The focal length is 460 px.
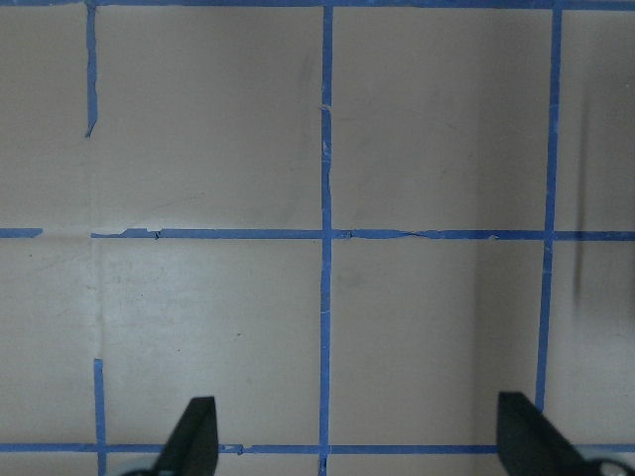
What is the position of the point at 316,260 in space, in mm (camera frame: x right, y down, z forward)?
(-4, 24, 493)

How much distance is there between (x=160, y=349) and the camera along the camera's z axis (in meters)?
0.500

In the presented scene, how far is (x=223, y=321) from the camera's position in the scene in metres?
0.498

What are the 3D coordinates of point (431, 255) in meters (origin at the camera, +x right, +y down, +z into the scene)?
(0.119, 0.018, 0.493)

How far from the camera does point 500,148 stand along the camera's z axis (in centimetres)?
48.4

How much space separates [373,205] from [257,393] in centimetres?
24.0

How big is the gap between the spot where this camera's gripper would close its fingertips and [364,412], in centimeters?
37.3

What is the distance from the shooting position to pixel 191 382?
503 millimetres

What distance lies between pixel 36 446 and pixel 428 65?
1.942 ft

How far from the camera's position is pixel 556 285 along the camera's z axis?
0.496 metres

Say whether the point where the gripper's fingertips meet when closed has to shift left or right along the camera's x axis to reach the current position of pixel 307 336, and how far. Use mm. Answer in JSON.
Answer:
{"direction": "left", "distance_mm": 25}

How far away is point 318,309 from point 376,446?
166 millimetres

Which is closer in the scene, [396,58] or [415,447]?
[396,58]

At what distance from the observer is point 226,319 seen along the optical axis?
1.633 ft

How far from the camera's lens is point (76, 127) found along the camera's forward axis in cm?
48.0

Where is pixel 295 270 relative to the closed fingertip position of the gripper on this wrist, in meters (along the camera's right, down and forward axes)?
(-0.038, -0.023, 0.334)

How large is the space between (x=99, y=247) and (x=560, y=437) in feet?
1.570

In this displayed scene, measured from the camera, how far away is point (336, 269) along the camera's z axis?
0.494m

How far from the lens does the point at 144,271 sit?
0.493 m

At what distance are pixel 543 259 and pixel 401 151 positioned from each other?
19.1cm

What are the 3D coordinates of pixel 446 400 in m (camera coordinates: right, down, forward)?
(0.140, 0.178, 0.506)

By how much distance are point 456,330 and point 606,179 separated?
225mm

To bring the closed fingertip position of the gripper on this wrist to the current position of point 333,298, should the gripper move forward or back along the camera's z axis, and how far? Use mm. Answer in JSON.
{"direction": "forward", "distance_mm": 336}
